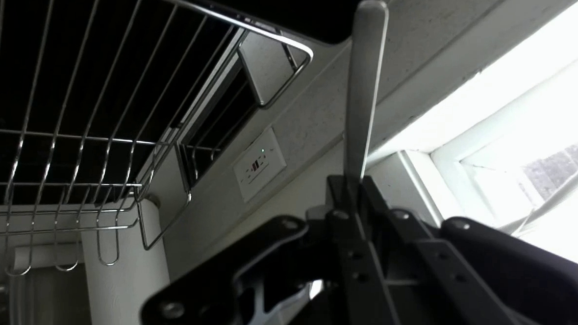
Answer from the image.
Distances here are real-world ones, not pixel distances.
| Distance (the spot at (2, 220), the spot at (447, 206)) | 548 mm |
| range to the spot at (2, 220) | 437 mm |
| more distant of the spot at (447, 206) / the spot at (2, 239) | the spot at (2, 239) |
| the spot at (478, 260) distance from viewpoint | 113 mm |
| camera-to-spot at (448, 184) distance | 475 mm |
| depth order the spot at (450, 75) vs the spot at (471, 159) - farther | the spot at (471, 159) |
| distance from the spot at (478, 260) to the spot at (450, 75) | 325 mm |
